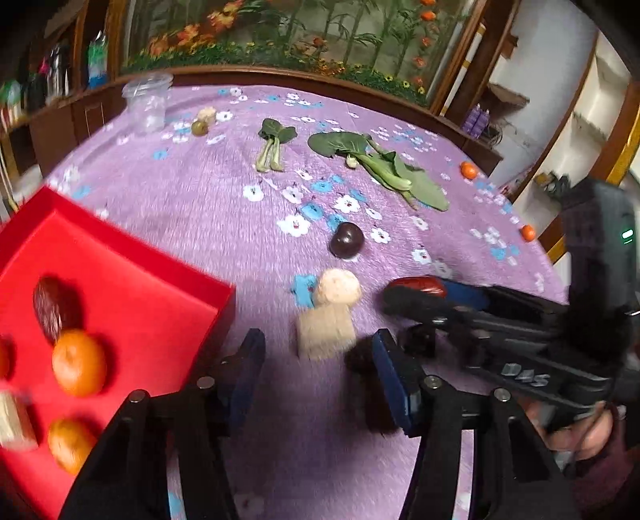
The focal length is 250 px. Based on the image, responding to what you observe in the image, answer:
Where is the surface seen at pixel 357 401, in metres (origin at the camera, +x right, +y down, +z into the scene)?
(0.022, 0.077, 0.129)

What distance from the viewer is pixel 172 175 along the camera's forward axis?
0.683 feet

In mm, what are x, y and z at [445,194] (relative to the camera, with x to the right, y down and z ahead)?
(200, -120, 342)

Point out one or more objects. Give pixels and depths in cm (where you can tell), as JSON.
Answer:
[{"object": "dark plum", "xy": [346, 241], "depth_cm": 18.5}, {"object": "pale cube", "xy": [325, 335], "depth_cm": 12.4}, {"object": "pale round chunk", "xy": [337, 289], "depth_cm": 15.6}, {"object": "red tray", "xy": [140, 287], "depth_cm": 13.0}, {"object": "dark date", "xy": [50, 312]}, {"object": "clear plastic cup", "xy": [147, 105]}]

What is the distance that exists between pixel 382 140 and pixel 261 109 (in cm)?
23.8

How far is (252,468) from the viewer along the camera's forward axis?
0.09 meters

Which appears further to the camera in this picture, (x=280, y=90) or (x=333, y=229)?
(x=280, y=90)

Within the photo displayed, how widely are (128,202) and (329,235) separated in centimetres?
19.3

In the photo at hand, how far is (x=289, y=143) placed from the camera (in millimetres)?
300

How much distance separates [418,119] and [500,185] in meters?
0.74

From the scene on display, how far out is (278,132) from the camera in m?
0.30

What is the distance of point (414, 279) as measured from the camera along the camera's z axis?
6.20 inches

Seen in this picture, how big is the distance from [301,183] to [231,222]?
0.09 meters

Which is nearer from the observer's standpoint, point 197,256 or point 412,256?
point 197,256

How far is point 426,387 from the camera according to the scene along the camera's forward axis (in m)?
0.07

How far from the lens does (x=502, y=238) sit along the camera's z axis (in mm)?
320

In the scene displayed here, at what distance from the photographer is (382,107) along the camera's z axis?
108.2 centimetres

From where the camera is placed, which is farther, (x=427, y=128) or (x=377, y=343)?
(x=427, y=128)
